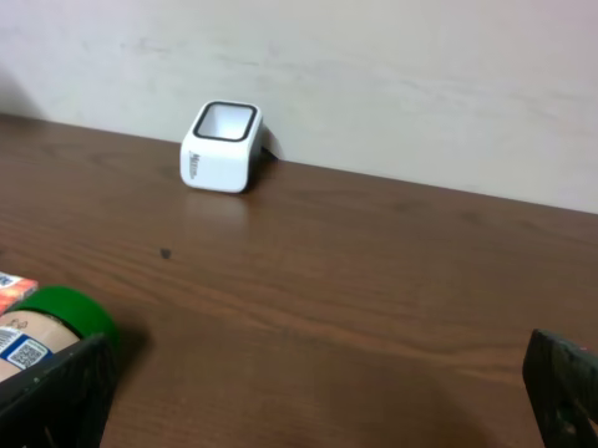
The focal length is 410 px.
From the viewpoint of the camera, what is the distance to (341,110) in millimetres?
564

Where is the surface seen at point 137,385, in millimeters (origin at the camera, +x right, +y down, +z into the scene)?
(-109, 109, 277)

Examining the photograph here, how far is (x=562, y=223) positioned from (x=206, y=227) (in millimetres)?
451

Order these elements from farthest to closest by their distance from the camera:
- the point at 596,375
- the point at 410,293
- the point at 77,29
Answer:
the point at 77,29 > the point at 410,293 > the point at 596,375

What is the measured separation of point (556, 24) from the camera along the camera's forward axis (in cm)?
45.0

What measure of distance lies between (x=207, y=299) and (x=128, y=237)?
0.434 feet

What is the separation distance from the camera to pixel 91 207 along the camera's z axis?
473 mm

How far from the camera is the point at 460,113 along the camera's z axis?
0.525 m

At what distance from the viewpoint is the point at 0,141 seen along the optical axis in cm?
62.0

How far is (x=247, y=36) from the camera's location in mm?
551

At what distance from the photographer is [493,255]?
17.18 inches

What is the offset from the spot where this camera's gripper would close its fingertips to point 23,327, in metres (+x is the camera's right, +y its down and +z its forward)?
(-0.156, 0.023, 0.133)

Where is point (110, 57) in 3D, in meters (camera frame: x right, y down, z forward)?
(-0.286, -0.253, 0.620)

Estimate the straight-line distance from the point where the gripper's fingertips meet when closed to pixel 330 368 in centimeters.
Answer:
21.5

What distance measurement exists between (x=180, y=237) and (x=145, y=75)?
0.323 metres

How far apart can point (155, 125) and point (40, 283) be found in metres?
0.365

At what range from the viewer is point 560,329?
0.345 metres

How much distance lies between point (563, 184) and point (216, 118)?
477 mm

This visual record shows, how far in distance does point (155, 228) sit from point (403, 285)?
26.7cm

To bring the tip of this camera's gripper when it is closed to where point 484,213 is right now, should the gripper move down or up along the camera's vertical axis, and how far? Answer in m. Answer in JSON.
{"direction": "up", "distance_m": 0.048}

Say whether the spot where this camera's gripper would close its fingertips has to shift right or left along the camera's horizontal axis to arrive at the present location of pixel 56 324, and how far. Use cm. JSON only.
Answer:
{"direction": "left", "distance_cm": 14.3}

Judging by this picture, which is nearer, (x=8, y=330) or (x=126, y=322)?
(x=8, y=330)

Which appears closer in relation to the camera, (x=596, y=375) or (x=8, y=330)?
(x=596, y=375)

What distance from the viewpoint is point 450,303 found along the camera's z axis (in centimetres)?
36.7

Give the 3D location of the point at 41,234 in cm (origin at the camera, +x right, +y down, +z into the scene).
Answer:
(-26.3, 1.1, 42.1)

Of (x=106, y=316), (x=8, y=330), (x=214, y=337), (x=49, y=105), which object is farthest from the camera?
(x=49, y=105)
